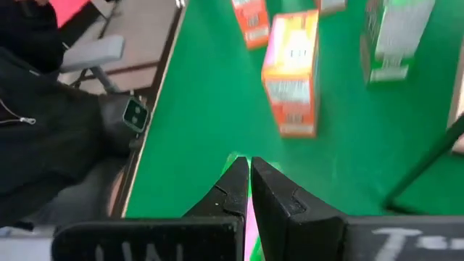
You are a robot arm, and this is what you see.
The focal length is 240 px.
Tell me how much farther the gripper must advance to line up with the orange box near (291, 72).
Around 100 mm to go.
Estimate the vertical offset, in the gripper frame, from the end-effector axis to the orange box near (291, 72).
It's 31 mm up in the gripper's frame.
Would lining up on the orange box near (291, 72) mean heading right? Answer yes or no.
yes
